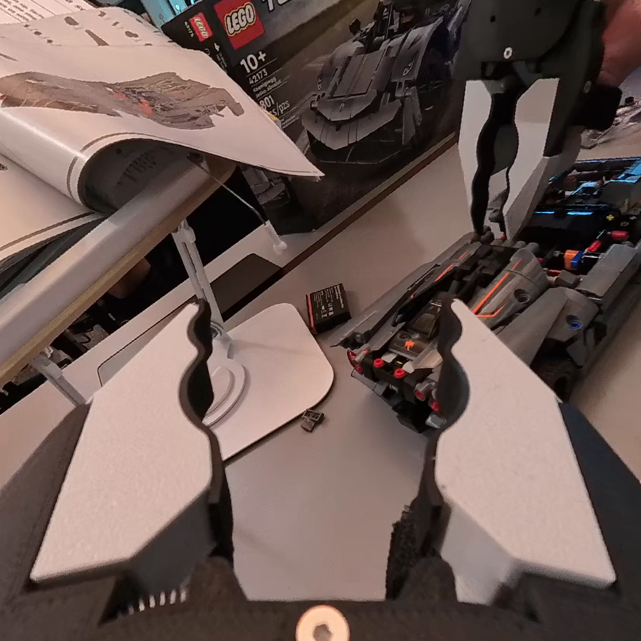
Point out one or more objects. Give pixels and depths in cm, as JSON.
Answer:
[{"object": "grey Lego car", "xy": [524, 292], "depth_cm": 23.6}, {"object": "Lego box", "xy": [313, 21], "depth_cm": 47.0}]

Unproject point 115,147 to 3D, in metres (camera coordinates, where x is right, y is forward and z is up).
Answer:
(-0.129, 0.274, 0.108)

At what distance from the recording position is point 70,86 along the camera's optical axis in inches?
11.24

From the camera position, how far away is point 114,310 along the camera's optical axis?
202.6 centimetres

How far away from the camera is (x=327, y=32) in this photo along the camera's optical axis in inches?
18.95

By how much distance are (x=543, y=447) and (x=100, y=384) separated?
20.88 inches

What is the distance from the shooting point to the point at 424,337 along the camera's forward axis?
0.23 meters

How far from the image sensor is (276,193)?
0.55m

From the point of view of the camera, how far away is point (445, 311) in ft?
0.40

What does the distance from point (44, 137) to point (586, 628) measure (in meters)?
0.30

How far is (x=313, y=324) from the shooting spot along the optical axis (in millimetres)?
388

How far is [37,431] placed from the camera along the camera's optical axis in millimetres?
485

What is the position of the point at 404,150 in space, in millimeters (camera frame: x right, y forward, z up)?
(114, 585, 229)

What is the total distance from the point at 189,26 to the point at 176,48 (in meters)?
0.04
